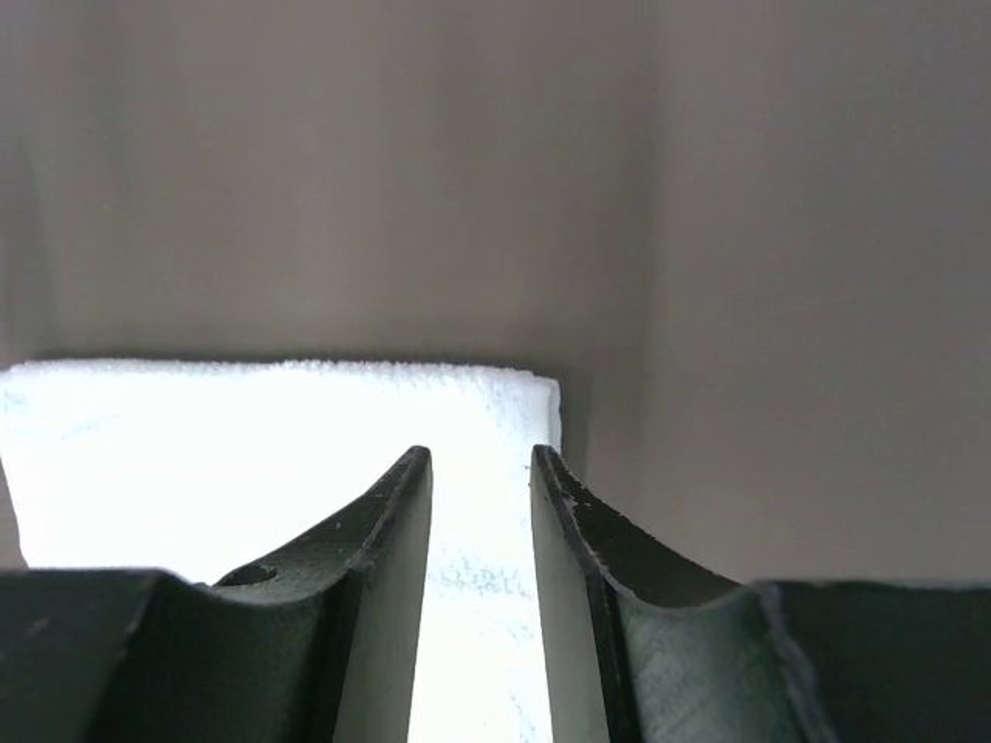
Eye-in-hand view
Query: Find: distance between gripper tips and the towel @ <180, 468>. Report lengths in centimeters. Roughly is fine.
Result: ~15 cm
